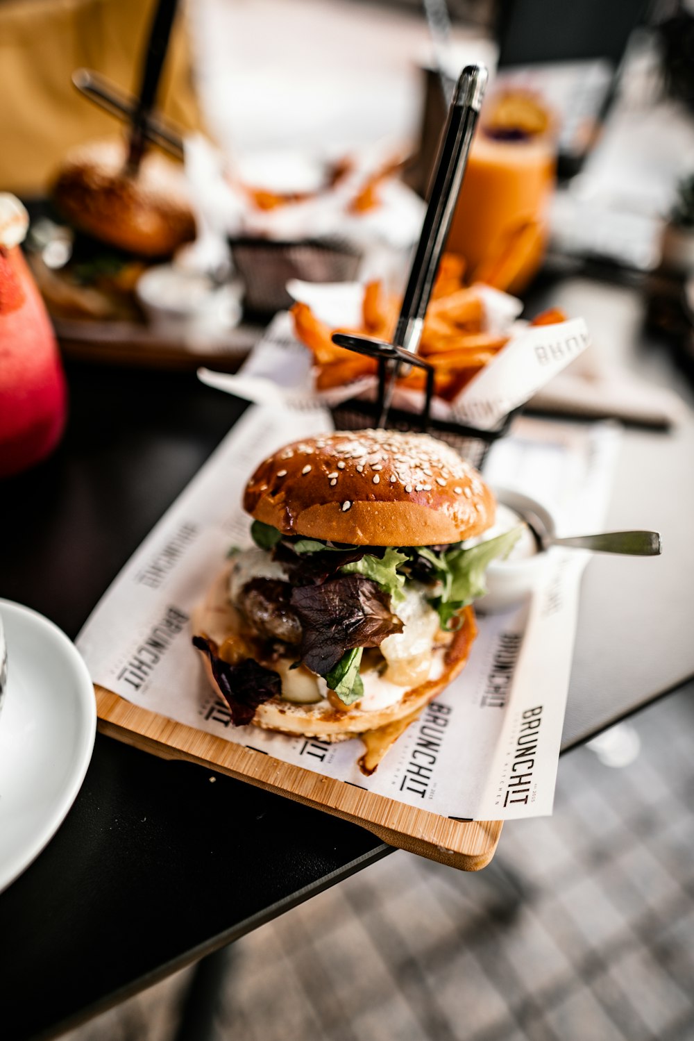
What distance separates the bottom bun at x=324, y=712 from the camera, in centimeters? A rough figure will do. 36 centimeters
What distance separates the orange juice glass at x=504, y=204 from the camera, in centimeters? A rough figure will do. 62 centimeters
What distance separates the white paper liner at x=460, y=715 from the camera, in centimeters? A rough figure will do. 38 centimeters
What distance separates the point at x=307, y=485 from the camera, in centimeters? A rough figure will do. 36 centimeters
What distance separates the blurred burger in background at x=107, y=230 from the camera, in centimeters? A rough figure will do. 61 centimeters
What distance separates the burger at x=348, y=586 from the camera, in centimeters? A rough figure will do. 36 centimeters
